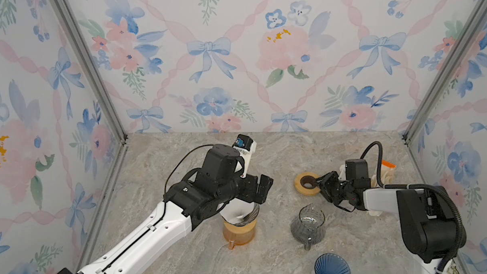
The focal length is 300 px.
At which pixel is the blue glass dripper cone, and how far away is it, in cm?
(332, 271), 84.7 cm
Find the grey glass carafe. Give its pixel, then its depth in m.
(308, 229), 0.881 m
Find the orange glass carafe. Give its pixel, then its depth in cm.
(234, 235), 87.9 cm
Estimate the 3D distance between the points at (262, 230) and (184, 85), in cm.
58.2
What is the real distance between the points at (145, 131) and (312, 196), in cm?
72.2
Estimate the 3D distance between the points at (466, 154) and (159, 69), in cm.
104.7
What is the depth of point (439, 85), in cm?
104.8
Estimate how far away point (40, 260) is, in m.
0.78
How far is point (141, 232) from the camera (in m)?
0.48
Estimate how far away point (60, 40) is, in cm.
88.1
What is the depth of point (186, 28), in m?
0.94
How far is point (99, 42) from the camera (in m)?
0.95
